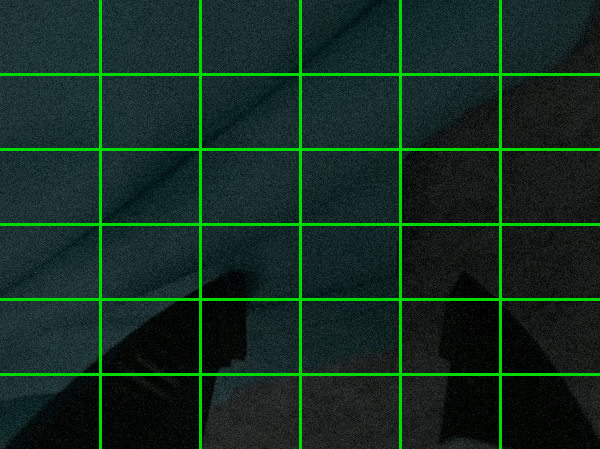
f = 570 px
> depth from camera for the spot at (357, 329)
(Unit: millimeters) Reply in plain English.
Depth: 149mm.
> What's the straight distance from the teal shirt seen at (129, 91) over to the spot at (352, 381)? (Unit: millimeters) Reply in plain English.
~96mm
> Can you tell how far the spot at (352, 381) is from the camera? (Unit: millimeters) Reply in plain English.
Maybe 158mm.
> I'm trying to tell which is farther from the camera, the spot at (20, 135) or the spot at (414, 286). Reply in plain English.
The spot at (414, 286) is the farther one.
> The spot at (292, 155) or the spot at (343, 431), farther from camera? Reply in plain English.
The spot at (343, 431).
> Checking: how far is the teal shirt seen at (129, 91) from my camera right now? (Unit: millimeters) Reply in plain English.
110mm or so.
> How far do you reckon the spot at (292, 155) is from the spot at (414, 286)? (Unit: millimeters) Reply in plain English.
roughly 52mm
